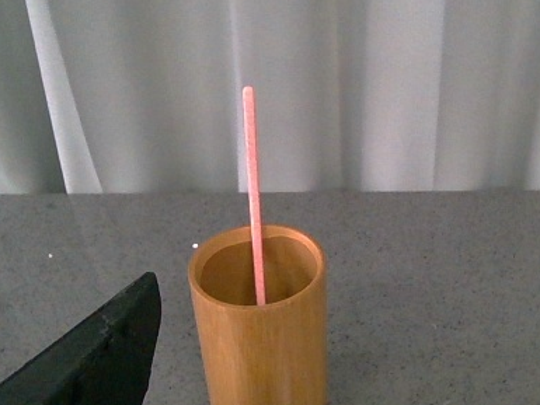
What's the fingertip-to-target distance if the target is the cup seen at (262,352)? Reply in plain English.
Distance from the fingertips to the cup seen at (262,352): 24.3 cm.
